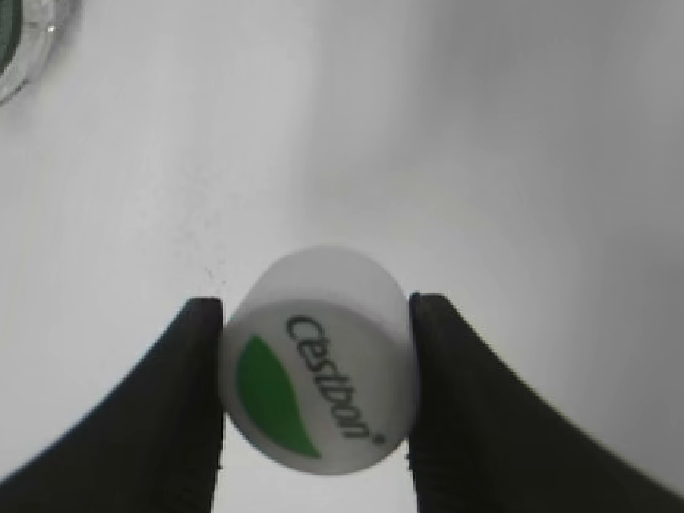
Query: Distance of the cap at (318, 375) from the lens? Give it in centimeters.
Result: 9.8 cm
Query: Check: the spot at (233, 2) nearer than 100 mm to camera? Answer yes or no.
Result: No
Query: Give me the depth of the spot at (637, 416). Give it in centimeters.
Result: 18.9 cm
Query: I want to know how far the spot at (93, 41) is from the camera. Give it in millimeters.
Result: 180 mm
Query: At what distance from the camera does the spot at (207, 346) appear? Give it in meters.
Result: 0.100 m
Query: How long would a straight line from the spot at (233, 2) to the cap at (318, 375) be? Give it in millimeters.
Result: 111 mm
